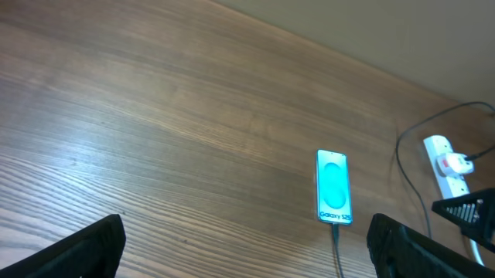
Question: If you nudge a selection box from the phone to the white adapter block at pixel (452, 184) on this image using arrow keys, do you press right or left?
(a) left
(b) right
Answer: b

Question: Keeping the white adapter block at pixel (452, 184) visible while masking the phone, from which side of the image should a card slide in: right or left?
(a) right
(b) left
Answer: b

